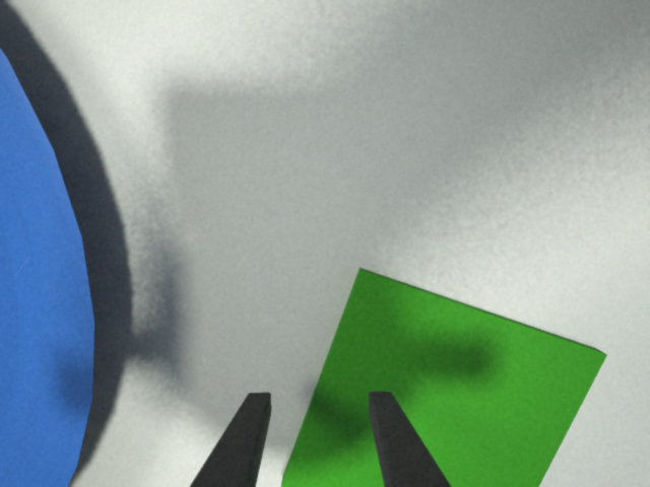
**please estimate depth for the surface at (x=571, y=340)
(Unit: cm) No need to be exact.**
10 centimetres

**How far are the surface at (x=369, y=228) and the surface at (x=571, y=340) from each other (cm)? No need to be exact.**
7 centimetres

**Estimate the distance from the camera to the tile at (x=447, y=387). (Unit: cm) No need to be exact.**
10 centimetres

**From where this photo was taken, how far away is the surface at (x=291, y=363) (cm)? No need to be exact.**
10 centimetres

